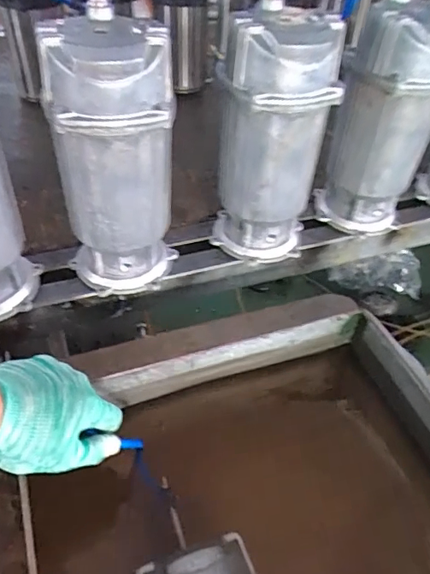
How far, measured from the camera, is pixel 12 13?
36.34 inches

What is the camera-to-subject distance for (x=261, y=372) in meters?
0.65

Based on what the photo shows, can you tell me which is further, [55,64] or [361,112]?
[361,112]

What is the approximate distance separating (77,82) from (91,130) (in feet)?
0.14

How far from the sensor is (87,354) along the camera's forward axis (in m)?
0.56

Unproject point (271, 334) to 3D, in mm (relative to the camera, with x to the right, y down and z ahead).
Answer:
(71, 59, 601)

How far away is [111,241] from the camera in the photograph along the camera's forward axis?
56.0 cm

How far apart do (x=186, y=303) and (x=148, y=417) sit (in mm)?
171

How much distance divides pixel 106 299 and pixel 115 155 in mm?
212

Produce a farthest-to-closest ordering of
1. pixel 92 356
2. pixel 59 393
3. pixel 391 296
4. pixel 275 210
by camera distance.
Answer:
pixel 391 296 > pixel 275 210 > pixel 92 356 > pixel 59 393

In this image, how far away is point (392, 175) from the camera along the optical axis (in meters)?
0.67

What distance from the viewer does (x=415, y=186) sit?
0.86 m

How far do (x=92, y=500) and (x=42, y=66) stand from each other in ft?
1.60

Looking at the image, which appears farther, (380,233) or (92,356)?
(380,233)

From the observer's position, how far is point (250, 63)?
512 mm

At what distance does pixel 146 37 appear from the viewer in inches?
17.48

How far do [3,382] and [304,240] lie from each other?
0.47m

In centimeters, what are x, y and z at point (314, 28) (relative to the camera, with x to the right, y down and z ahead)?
(10.7, -28.0, 51.6)

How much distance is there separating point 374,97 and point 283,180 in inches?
6.08

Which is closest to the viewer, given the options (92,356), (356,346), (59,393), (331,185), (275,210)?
(59,393)

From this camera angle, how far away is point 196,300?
698 mm

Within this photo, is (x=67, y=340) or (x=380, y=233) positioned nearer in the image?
(x=67, y=340)

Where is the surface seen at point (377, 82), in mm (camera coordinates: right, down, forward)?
(195, -245, 572)
